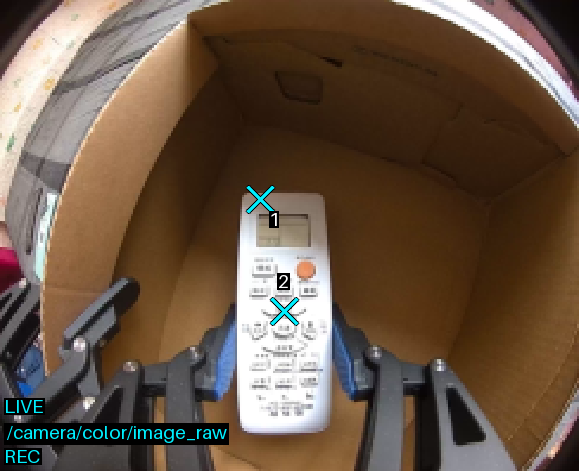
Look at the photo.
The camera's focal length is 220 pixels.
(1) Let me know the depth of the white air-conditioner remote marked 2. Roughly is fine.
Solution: around 100 mm
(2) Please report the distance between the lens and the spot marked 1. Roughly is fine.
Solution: around 118 mm
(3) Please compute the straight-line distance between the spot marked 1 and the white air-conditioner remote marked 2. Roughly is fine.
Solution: around 60 mm
